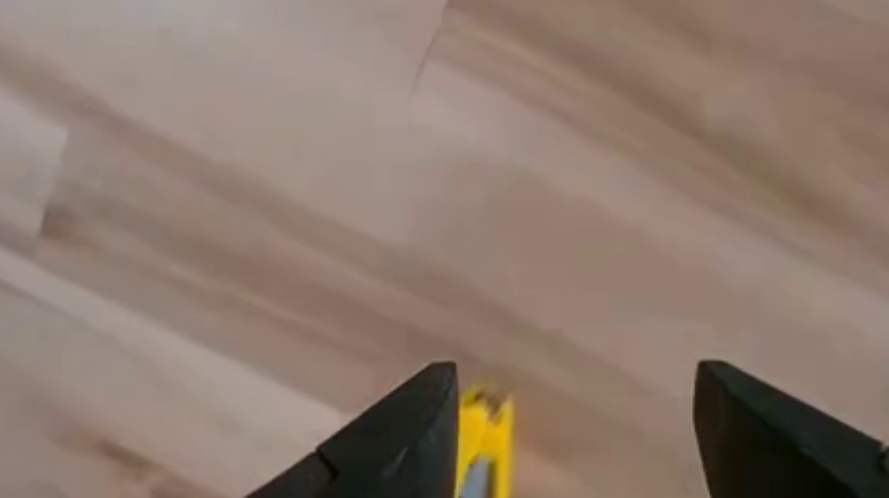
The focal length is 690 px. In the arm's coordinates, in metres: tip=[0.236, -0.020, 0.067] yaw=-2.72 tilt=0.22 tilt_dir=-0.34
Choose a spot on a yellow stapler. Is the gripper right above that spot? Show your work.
Yellow stapler: pixel (482, 461)
Going straight down, the gripper lands at: (602, 289)
Error right in the image ≈ -0.031 m
Error up in the image ≈ -0.047 m
Image right, in the arm's axes = (cos(yaw), sin(yaw)) = (cos(-2.72), sin(-2.72)) = (-0.912, -0.409)
Image up, in the arm's axes = (-sin(yaw), cos(yaw)) = (0.409, -0.912)
Move = error right * image right + error up * image up = -0.031 * (-0.912, -0.409) + (-0.047) * (0.409, -0.912) = (0.009, 0.056) m
Target = tip + move = (0.236, -0.020) + (0.009, 0.056) = (0.245, 0.036) m
Distance to move = sqrt(0.009^2 + 0.056^2) = 0.057 m
Lined up (within 0.02 m)? 0.057 >= 0.02, so no
